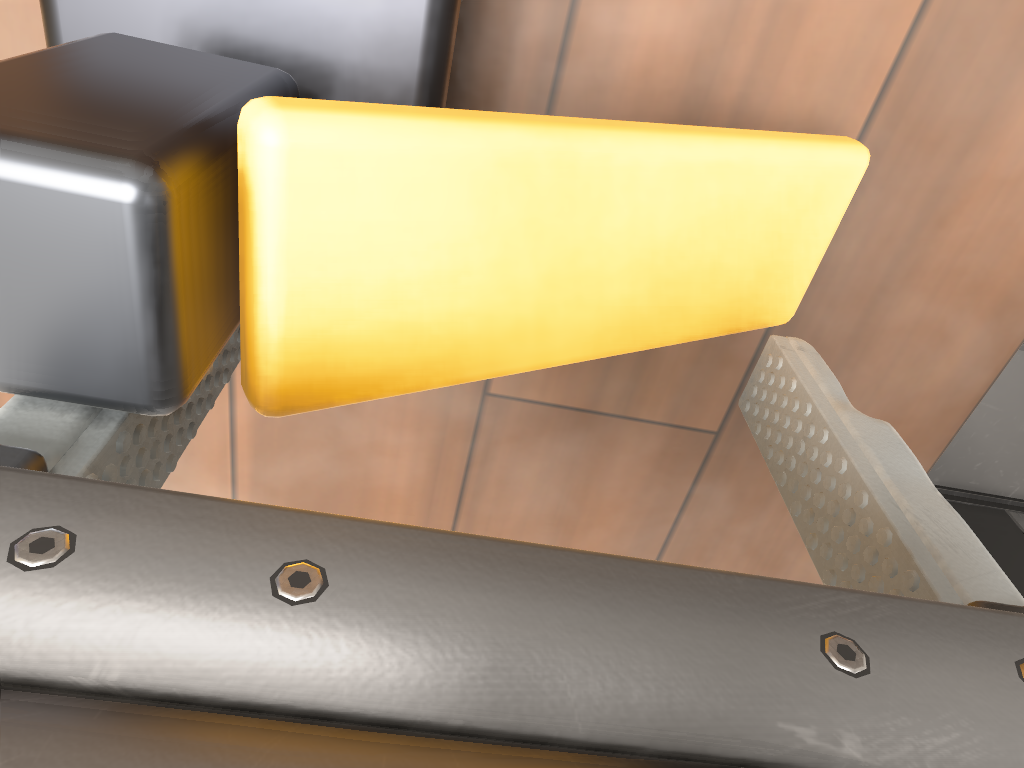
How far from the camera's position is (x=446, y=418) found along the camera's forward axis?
22.6cm

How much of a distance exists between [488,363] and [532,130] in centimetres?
3.9

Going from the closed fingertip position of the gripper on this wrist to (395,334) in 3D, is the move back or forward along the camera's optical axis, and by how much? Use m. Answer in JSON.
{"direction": "back", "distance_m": 0.050}

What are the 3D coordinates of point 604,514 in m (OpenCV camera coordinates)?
(0.034, 0.048, 0.250)

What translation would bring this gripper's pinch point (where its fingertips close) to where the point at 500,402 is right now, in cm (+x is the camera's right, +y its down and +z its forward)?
(-0.5, 1.9, 7.0)

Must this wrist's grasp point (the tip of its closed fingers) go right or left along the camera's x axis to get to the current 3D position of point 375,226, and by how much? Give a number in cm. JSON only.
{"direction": "left", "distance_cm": 2.0}

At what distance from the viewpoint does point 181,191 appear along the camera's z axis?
2.97 inches

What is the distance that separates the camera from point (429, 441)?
0.759ft

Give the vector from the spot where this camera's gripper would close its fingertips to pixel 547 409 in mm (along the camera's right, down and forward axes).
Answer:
(10, 21, 72)

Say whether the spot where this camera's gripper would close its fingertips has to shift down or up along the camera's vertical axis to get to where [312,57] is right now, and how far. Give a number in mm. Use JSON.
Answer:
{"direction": "up", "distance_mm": 52}

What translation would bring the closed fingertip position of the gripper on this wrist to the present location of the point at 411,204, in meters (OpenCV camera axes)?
(-0.015, -0.011, -0.062)

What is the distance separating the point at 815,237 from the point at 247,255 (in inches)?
4.73

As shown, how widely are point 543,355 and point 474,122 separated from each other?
0.147 feet

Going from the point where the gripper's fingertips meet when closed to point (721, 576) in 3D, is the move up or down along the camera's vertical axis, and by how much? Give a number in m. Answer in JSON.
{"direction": "down", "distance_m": 0.032}

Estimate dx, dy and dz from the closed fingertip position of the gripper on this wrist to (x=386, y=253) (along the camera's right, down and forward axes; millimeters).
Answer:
(-19, -5, -59)

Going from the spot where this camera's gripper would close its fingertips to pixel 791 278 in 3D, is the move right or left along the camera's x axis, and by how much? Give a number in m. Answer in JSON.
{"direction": "right", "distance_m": 0.062}

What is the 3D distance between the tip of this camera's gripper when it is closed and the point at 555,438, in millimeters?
85

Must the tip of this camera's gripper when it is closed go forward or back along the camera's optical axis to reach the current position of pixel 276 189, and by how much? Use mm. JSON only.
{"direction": "back", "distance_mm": 72}

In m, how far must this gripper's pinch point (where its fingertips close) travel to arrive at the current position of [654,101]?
0.070

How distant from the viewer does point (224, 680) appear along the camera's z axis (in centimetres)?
5.0
